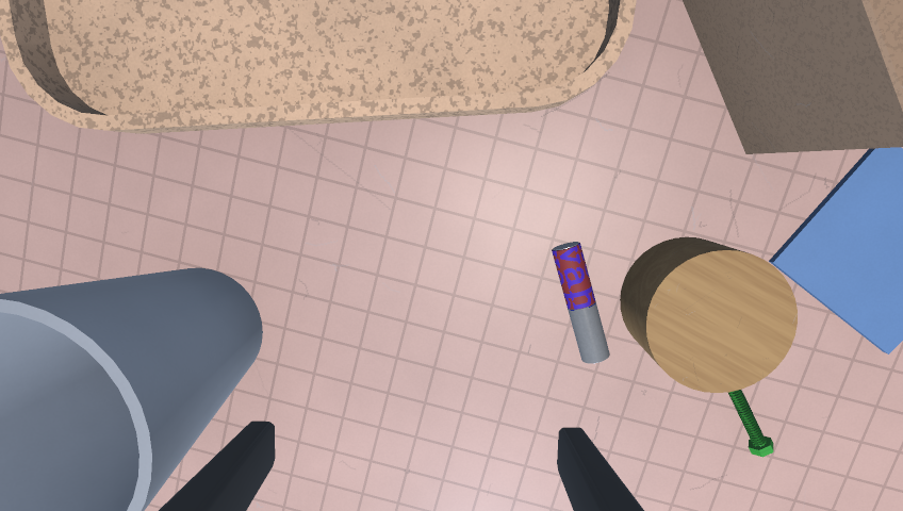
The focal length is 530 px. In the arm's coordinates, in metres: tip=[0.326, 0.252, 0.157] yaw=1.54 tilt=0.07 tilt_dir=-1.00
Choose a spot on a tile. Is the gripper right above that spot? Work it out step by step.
Tile: pixel (856, 249)
Where the gripper would land: (433, 368)
Gap right in the picture: about 0.151 m
Gap up in the picture: about 0.052 m
Picture right, in the arm's axes = (cos(yaw), sin(yaw)) = (cos(1.54), sin(1.54)) = (0.031, 1.000)
Picture up, in the arm's axes = (-sin(yaw), cos(yaw)) = (-1.000, 0.031)
Move = gap right * picture right + gap up * picture up = 0.151 * (0.031, 1.000) + 0.052 * (-1.000, 0.031) = (-0.047, 0.153) m
Target = tip + move = (0.326, 0.252) + (-0.047, 0.153) = (0.279, 0.405) m
Distance to move = sqrt((-0.047)^2 + 0.153^2) = 0.160 m
Lined up (within 0.02 m)? 0.160 >= 0.02, so no
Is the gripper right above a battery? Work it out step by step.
Battery: pixel (580, 302)
Where the gripper would land: (433, 368)
Gap right in the picture: about 0.053 m
Gap up in the picture: about 0.031 m
Picture right, in the arm's axes = (cos(yaw), sin(yaw)) = (cos(1.54), sin(1.54)) = (0.031, 1.000)
Picture up, in the arm's axes = (-sin(yaw), cos(yaw)) = (-1.000, 0.031)
Move = gap right * picture right + gap up * picture up = 0.053 * (0.031, 1.000) + 0.031 * (-1.000, 0.031) = (-0.029, 0.054) m
Target = tip + move = (0.326, 0.252) + (-0.029, 0.054) = (0.297, 0.306) m
Distance to move = sqrt((-0.029)^2 + 0.054^2) = 0.061 m
Lined up (within 0.02 m)? 0.061 >= 0.02, so no
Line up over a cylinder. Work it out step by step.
Cylinder: pixel (709, 313)
Where the gripper would land: (433, 368)
Gap right in the picture: about 0.089 m
Gap up in the picture: about 0.034 m
Picture right, in the arm's axes = (cos(yaw), sin(yaw)) = (cos(1.54), sin(1.54)) = (0.031, 1.000)
Picture up, in the arm's axes = (-sin(yaw), cos(yaw)) = (-1.000, 0.031)
Move = gap right * picture right + gap up * picture up = 0.089 * (0.031, 1.000) + 0.034 * (-1.000, 0.031) = (-0.031, 0.090) m
Target = tip + move = (0.326, 0.252) + (-0.031, 0.090) = (0.295, 0.342) m
Distance to move = sqrt((-0.031)^2 + 0.090^2) = 0.095 m
Lined up before the move (within 0.02 m)? 0.095 >= 0.02, so no
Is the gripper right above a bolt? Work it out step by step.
Bolt: pixel (751, 426)
Where the gripper would land: (433, 368)
Gap right in the picture: about 0.121 m
Gap up in the picture: about -0.016 m
Picture right, in the arm's axes = (cos(yaw), sin(yaw)) = (cos(1.54), sin(1.54)) = (0.031, 1.000)
Picture up, in the arm's axes = (-sin(yaw), cos(yaw)) = (-1.000, 0.031)
Move = gap right * picture right + gap up * picture up = 0.121 * (0.031, 1.000) + (-0.016) * (-1.000, 0.031) = (0.020, 0.121) m
Target = tip + move = (0.326, 0.252) + (0.020, 0.121) = (0.346, 0.373) m
Distance to move = sqrt(0.020^2 + 0.121^2) = 0.123 m
Lined up (within 0.02 m)? 0.123 >= 0.02, so no
